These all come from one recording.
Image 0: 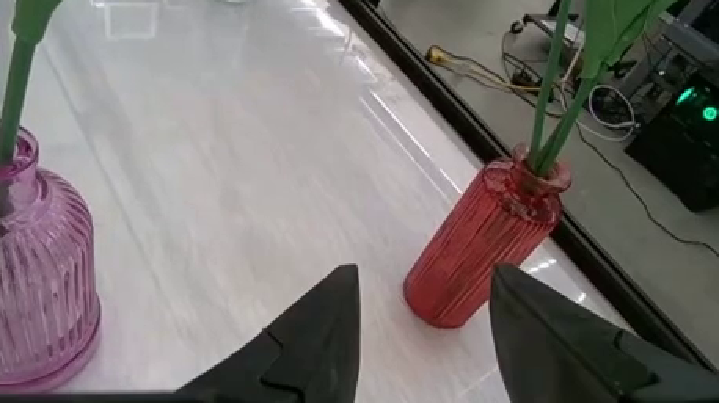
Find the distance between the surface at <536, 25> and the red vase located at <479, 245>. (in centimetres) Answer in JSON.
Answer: {"value_cm": 333.9}
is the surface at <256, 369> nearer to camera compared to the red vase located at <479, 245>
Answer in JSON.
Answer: {"value": true}
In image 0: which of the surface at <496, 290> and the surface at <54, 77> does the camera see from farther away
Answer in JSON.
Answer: {"value": "surface at <54, 77>"}
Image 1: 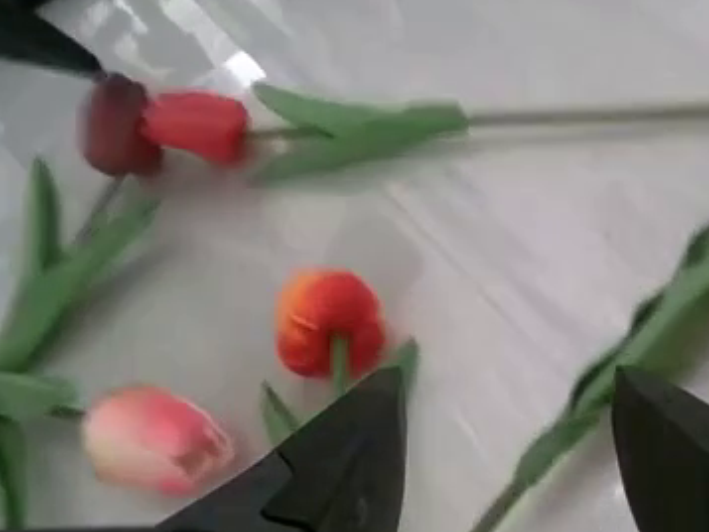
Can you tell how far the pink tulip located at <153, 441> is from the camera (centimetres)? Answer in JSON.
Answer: {"value_cm": 19.7}
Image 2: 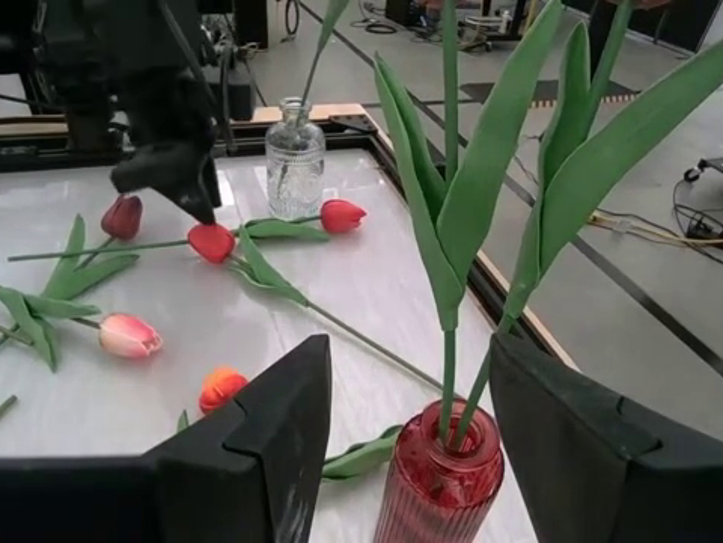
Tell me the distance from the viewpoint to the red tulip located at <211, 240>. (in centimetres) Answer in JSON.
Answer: {"value_cm": 47.6}
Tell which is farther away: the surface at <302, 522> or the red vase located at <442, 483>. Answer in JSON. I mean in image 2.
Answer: {"value": "red vase located at <442, 483>"}
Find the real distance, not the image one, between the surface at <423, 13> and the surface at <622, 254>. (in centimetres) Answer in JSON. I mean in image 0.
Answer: {"value_cm": 171.9}
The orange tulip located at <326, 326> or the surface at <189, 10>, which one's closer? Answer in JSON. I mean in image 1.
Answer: {"value": "orange tulip located at <326, 326>"}
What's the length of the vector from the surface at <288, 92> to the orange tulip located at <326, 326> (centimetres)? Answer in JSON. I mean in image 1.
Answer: {"value_cm": 14.7}
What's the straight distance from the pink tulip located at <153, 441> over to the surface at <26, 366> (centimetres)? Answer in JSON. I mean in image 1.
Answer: {"value_cm": 11.0}
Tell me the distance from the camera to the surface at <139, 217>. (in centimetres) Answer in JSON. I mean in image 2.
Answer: {"value_cm": 51.5}
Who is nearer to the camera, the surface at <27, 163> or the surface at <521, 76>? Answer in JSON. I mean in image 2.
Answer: {"value": "surface at <521, 76>"}
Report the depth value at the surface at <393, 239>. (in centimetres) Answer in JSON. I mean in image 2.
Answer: {"value_cm": 55.5}
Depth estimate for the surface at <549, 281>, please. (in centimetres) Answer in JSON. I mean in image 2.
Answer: {"value_cm": 191.7}
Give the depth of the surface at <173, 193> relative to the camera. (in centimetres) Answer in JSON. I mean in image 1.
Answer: {"value_cm": 31.7}
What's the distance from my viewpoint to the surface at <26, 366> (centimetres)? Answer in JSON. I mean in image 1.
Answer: {"value_cm": 27.9}
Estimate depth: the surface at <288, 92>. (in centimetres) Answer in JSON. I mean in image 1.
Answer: {"value_cm": 30.8}
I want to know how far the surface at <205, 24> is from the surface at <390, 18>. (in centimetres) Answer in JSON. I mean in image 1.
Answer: {"value_cm": 12.8}
